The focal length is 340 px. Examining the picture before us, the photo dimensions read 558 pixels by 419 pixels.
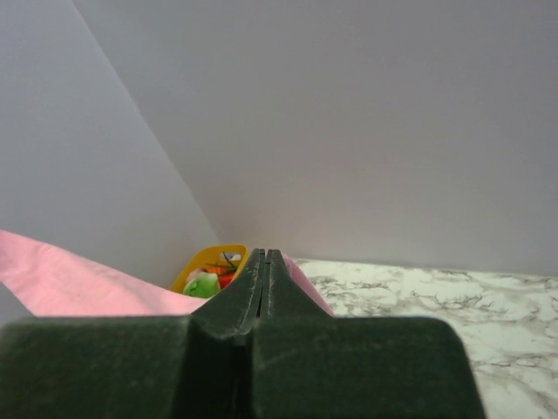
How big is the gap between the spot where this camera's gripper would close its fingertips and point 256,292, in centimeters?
5.5

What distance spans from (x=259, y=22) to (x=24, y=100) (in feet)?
1.810

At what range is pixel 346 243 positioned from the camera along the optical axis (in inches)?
38.00

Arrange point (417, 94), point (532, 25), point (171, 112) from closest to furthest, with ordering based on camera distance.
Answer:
1. point (532, 25)
2. point (417, 94)
3. point (171, 112)

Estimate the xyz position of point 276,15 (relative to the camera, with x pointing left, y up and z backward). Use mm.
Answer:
(9, 373, -648)

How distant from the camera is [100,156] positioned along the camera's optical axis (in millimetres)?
892

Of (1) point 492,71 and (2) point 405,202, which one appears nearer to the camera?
(1) point 492,71

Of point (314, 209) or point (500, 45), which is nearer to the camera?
point (500, 45)

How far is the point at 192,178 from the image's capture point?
1089mm

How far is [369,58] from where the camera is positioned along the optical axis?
62.4 cm

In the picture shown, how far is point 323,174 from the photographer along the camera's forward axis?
0.844 metres

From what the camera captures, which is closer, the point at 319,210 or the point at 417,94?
the point at 417,94

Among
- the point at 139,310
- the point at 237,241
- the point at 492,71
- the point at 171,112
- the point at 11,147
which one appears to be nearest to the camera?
the point at 139,310

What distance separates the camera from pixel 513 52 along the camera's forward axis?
526mm

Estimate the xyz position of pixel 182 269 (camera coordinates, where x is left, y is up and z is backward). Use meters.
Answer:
(0.317, -0.186, -1.098)

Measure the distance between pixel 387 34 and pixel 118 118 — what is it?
72.6 cm

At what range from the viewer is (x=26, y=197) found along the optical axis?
2.470 feet

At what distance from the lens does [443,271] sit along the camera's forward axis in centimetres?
85.3

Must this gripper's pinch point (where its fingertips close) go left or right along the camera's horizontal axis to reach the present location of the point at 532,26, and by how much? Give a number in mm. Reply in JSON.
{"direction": "right", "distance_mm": 374}

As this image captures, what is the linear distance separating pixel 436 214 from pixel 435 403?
81.8cm

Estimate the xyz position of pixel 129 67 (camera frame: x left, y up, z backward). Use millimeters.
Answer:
(404, 382, -903)

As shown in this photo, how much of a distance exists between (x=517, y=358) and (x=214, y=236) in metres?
0.918

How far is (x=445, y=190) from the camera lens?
728mm

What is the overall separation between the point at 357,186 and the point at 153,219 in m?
0.602

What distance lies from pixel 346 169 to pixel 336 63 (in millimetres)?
244

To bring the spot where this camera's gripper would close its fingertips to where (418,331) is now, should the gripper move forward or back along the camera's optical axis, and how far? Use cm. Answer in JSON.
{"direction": "back", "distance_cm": 11.6}

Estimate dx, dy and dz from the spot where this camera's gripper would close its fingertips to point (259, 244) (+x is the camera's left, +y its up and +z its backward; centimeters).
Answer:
(6.8, -9.3, -100.9)
